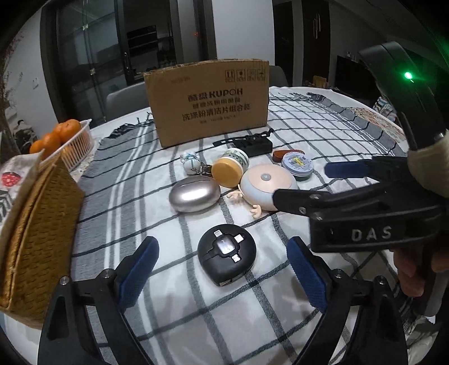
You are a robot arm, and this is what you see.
What gripper opening do I need for the black round gadget at (226,248)?
a: 0.009 m b: 0.052 m c: 0.029 m d: 0.016 m
b

Please compare the small jar at (229,168) and the cardboard box at (203,99) and say which is nearer to the camera.
a: the cardboard box b: the small jar
b

